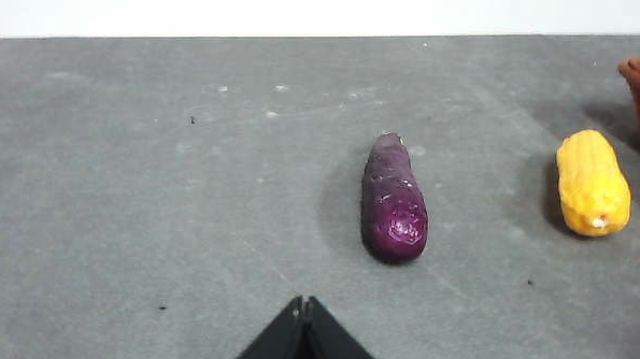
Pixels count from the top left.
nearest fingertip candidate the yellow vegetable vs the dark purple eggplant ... the dark purple eggplant
